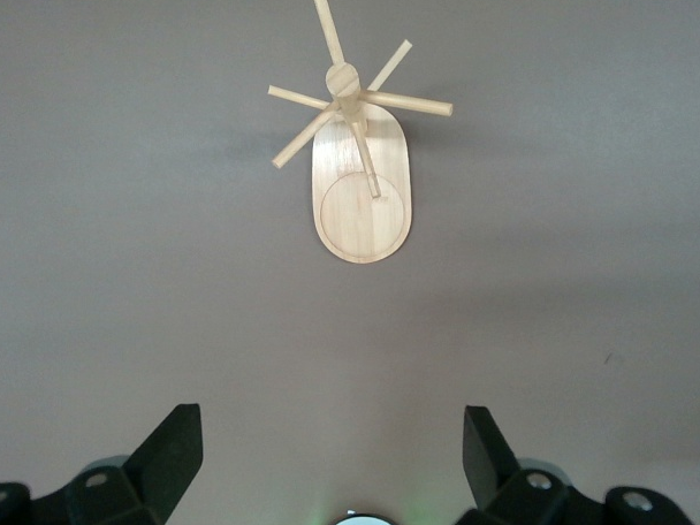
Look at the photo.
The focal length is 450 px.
1. Between pixel (x=409, y=496) and pixel (x=580, y=144), what's the distance, in cm? Roughly is fine. Answer in JSON.
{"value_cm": 59}
2. What is the depth value of pixel (x=471, y=221), in cm? Roughly is fine. Answer in JSON.
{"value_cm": 63}
3. How far does the camera sit from pixel (x=580, y=144), in cm? Roughly is fine. Answer in JSON.
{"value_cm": 60}
4. How much distance separates the camera from pixel (x=409, y=496), in cm? Roughly is fine. Answer in JSON.
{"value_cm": 71}
5. Say the depth of pixel (x=583, y=453). Use cm. Roughly is fine. Answer in JSON.
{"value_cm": 68}
6. Along the viewing direction, how far away is pixel (x=211, y=225), in cm? Roughly is fine. Answer in JSON.
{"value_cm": 65}
7. Depth to pixel (x=506, y=52), please. Use cm. Roughly is fine. Answer in JSON.
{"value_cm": 59}
8. What is the depth value of pixel (x=77, y=69), in cm? Roughly is fine. Answer in JSON.
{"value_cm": 62}
